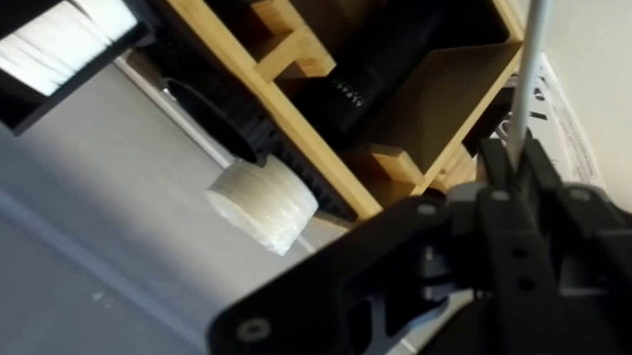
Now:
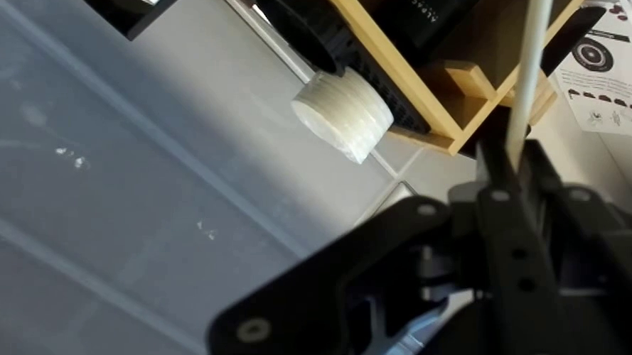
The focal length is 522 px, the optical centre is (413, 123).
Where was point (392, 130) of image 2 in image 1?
[316, 215]
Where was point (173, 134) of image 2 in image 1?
[64, 231]
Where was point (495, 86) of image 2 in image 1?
[423, 170]
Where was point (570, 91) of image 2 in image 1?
hidden
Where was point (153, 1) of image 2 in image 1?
[48, 92]
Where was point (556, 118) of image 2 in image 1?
hidden
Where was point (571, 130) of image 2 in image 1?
hidden
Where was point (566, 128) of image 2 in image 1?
hidden
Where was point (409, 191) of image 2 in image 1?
hidden
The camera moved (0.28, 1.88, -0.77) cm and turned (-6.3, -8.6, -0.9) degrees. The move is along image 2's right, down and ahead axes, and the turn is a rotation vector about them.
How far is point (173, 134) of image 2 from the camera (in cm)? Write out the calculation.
Match in image 1: (64, 231)
Lens distortion: small
Without the rotation = (64, 231) rotated by (6.3, 8.6, 0.9) degrees = (171, 162)
Shift in y = 162 - 134 = 28 px
Pixels from centre = 162 - 123 = 39 px
Depth = (focal length * move down - pixels from centre * move ahead) / shift = (522 * 1.88 - 39 * (-0.77)) / 28 = (981.36 - (-30.03)) / 28 = 1011.39 / 28 = 36.1 cm
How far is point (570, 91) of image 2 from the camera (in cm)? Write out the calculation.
Match in image 1: hidden, so can't triangulate
Estimated depth: about 54.0 cm
